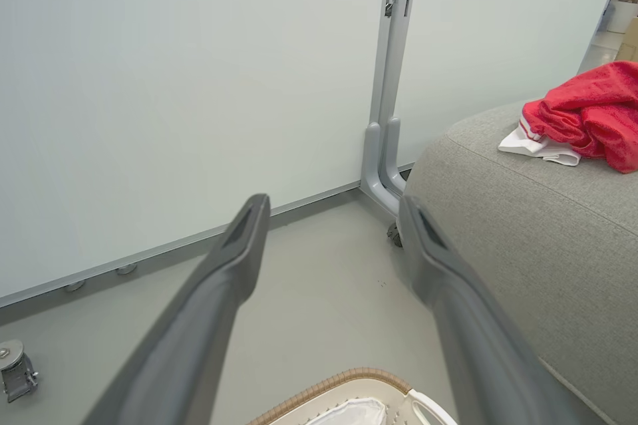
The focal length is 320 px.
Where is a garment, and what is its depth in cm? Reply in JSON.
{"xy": [631, 105], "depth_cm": 39.6}
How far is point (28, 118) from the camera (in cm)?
46.3
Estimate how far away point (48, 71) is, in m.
0.447
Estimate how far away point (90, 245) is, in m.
0.614
